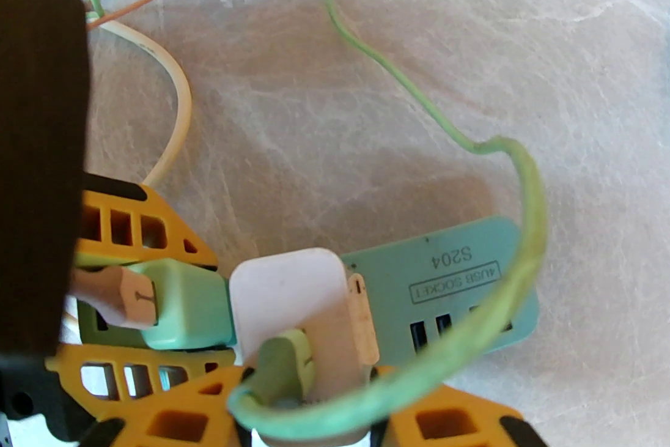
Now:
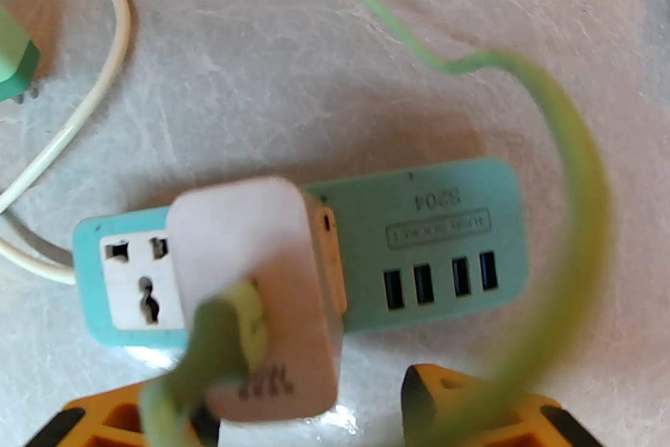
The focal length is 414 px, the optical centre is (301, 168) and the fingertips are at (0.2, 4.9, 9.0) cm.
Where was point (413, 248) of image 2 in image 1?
[434, 301]
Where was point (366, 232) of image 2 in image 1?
[392, 291]
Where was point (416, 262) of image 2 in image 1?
[438, 313]
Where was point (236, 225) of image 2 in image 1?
[290, 287]
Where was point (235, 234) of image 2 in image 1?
[289, 294]
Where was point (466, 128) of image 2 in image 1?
[497, 195]
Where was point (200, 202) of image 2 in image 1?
[260, 267]
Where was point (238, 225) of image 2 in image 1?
[292, 287]
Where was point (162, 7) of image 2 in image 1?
[220, 86]
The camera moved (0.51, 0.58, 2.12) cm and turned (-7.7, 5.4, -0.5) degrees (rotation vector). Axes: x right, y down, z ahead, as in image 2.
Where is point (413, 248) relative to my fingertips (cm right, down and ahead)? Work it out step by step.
Same point in image 1: (434, 301)
Lens distortion: too large to triangulate
Depth by eye ≈ 11.8 cm
Right of the camera ≈ 3.3 cm
Down from the camera ≈ 2.4 cm
From the fingertips = (right, down, depth) − fingertips = (3.3, 2.4, 11.8) − (0.2, 4.9, 9.0) = (3.1, -2.5, 2.8) cm
Is that point where the fingertips would close? no
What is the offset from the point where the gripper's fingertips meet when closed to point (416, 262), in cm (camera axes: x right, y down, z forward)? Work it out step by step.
Same point in image 1: (438, 313)
Lens distortion: too large to triangulate
Depth by eye ≈ 11.7 cm
Right of the camera ≈ 3.4 cm
Down from the camera ≈ 2.8 cm
From the fingertips = (right, down, depth) − fingertips = (3.4, 2.8, 11.7) − (0.2, 4.9, 9.0) = (3.2, -2.1, 2.7) cm
Is that point where the fingertips would close? no
